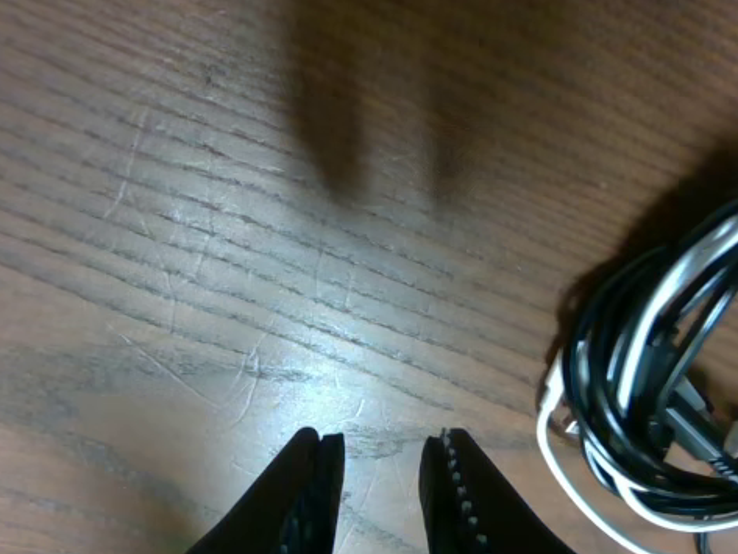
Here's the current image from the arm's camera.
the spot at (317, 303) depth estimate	5.6 inches.
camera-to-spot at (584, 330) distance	5.4 inches.
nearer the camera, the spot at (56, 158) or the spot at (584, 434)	The spot at (56, 158).
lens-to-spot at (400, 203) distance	5.1 inches.
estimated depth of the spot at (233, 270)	5.4 inches.
